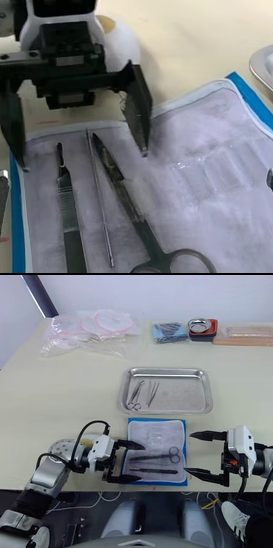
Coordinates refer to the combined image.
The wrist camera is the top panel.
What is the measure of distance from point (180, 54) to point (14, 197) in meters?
0.222

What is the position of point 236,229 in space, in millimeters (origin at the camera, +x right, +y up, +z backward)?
(56, -53, -217)

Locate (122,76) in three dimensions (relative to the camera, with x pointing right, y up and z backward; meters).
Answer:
(-0.010, 0.042, -0.271)

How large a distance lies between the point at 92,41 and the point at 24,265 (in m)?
0.152

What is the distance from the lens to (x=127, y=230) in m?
0.213

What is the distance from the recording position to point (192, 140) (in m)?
0.275

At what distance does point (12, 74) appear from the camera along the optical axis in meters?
0.249

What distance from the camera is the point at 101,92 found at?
0.329 metres

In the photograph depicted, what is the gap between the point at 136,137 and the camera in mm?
264

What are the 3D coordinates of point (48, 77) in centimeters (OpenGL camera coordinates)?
(-6.0, 4.0, -25.6)

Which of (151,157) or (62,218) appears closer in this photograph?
(62,218)

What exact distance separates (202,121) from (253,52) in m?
0.128

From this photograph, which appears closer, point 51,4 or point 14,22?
point 51,4

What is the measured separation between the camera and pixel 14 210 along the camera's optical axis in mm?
227

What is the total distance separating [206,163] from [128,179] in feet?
0.177

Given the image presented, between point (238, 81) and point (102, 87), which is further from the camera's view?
point (238, 81)

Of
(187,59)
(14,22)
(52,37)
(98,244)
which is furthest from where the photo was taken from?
(187,59)

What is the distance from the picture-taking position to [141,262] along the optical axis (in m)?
0.197

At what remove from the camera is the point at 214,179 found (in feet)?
0.807

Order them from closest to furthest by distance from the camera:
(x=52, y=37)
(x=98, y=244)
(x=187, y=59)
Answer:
(x=98, y=244) → (x=52, y=37) → (x=187, y=59)

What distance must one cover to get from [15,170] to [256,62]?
232 millimetres

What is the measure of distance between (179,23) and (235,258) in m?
0.302

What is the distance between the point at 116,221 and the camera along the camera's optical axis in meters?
0.217
